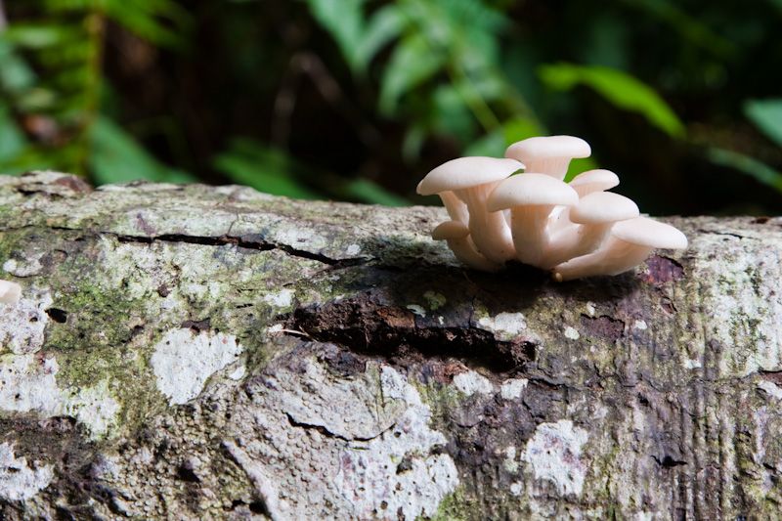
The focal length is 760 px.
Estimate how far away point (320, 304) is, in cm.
22.3
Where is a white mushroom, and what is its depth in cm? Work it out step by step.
Position in the image: (623, 249)
Edges: (554, 277), (676, 229)
Size in pixels = sqrt((676 - 554)**2 + (277 - 229)**2) = 131 px
True size ~ 3.8 cm
Depth = focal length * true size / size in pixels = 760 * 3.8 / 131 = 22.0 cm
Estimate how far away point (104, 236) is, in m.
0.24
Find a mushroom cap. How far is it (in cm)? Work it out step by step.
Position in the image: (466, 173)
Edges: (418, 184), (522, 164)
Size in pixels = sqrt((522 - 418)**2 + (184 - 164)**2) = 106 px
True size ~ 2.8 cm
Depth = focal length * true size / size in pixels = 760 * 2.8 / 106 = 20.1 cm
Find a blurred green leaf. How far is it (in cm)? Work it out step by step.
Position in the image: (616, 91)
Edges: (542, 65), (684, 128)
Size in pixels = sqrt((684 - 542)**2 + (128 - 65)**2) = 155 px
True size ~ 7.8 cm
Depth = focal length * true size / size in pixels = 760 * 7.8 / 155 = 38.2 cm
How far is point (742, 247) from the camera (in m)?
0.24
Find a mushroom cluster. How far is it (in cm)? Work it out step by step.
Position in the image: (543, 212)
Edges: (419, 187), (685, 241)
Size in pixels = sqrt((685 - 419)**2 + (241 - 187)**2) = 271 px
True size ~ 7.8 cm
Depth = focal length * true size / size in pixels = 760 * 7.8 / 271 = 21.9 cm
